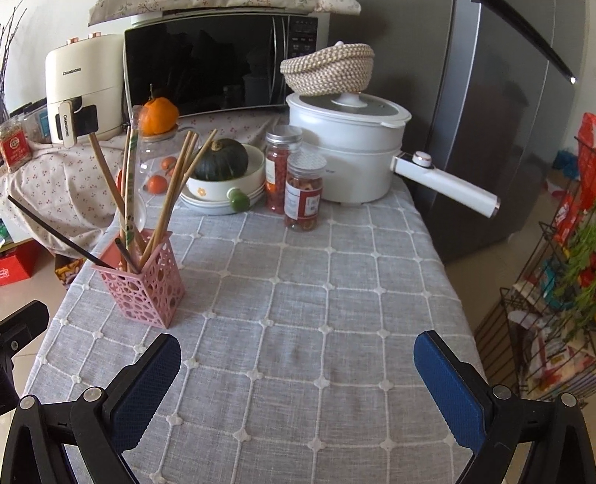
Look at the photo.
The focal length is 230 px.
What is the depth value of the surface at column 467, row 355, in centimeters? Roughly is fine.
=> 28 centimeters
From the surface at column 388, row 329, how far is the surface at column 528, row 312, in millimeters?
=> 375 millimeters
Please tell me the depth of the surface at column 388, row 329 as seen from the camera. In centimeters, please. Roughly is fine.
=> 32 centimeters
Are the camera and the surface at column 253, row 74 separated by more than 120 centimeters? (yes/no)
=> no
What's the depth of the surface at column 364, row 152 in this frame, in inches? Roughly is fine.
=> 17 inches
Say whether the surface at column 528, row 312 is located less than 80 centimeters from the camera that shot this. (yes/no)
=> yes
